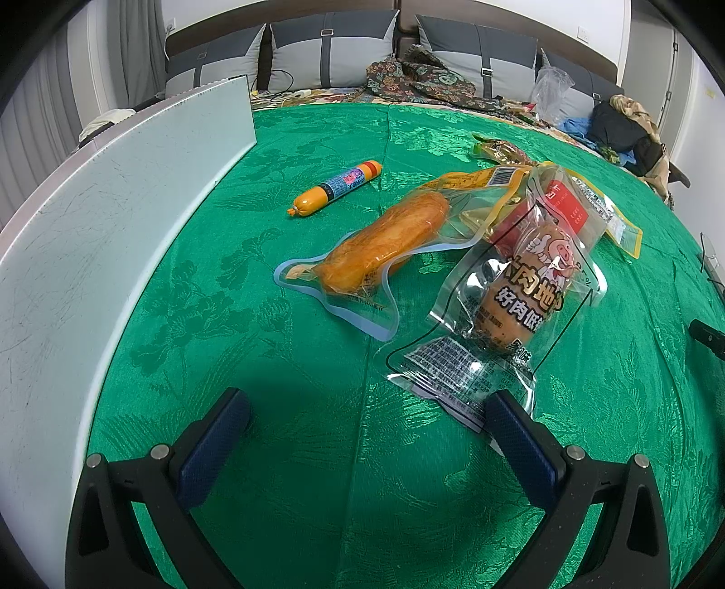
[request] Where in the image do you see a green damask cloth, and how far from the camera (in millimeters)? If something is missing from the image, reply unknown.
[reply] (x=317, y=453), 100 mm
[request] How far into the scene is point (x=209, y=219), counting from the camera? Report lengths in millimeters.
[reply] 192
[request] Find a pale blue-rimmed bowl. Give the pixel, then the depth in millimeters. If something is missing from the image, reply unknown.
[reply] unknown
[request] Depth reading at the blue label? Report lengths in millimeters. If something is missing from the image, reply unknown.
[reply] 193
